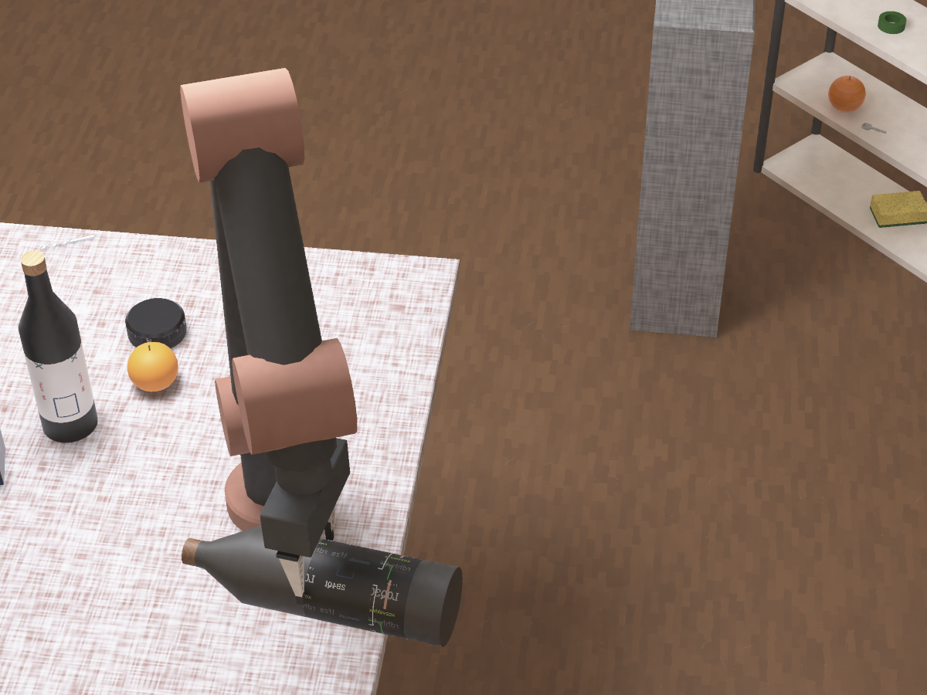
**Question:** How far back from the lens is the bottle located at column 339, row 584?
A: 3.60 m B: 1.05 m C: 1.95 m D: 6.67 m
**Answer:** C

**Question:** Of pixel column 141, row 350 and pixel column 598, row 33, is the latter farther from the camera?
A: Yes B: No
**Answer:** A

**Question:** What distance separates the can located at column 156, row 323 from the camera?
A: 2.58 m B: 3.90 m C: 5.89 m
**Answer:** A

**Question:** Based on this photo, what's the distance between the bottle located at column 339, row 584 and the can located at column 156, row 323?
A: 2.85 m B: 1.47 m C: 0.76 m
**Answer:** C

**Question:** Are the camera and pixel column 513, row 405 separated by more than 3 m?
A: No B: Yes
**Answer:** B

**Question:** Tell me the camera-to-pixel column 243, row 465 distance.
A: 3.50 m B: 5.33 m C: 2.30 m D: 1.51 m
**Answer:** C

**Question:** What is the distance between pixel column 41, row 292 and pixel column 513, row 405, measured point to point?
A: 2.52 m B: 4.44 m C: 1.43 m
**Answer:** C

